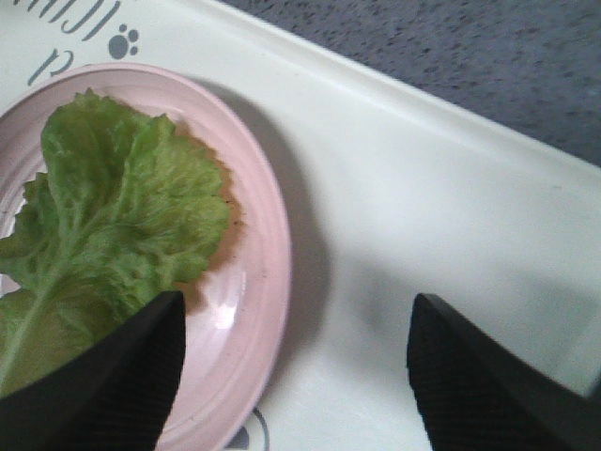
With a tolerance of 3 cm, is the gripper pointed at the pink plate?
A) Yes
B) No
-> B)
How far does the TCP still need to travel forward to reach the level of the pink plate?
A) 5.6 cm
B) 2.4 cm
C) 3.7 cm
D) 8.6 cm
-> D)
